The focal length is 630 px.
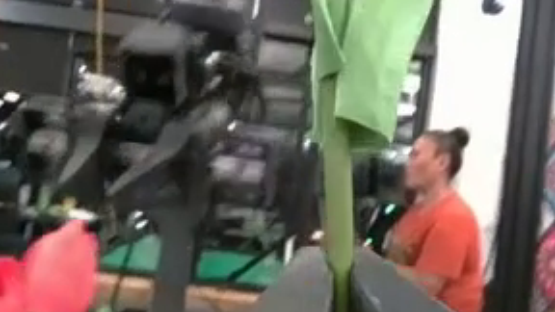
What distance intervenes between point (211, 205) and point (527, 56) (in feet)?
1.379

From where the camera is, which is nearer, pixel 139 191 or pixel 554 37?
pixel 139 191

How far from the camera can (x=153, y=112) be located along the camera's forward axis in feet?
1.436

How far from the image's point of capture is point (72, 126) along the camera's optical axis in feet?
1.367

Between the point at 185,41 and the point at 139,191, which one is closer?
the point at 139,191

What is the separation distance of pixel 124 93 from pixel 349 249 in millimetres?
371

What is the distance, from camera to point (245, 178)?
16.65 inches

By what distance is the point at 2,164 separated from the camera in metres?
4.255

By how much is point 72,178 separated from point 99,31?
459.6 cm

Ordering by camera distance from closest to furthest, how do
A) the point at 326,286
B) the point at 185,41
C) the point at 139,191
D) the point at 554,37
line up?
1. the point at 326,286
2. the point at 139,191
3. the point at 185,41
4. the point at 554,37

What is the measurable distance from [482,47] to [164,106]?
4808mm

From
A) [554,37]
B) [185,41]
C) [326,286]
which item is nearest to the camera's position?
[326,286]

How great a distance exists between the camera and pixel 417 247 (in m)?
2.383

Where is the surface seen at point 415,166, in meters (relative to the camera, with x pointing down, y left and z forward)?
(0.043, -0.543, 2.465)

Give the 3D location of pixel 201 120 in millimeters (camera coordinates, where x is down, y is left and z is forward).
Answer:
(-25, 54, 441)

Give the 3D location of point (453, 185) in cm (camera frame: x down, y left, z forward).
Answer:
(11.9, -69.4, 245.5)

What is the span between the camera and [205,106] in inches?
18.00

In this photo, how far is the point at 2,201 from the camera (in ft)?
13.750

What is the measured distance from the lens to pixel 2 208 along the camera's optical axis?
420.1 centimetres

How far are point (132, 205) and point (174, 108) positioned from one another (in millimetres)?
92

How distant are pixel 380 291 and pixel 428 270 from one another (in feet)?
7.567

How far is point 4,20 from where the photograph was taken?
4632 mm
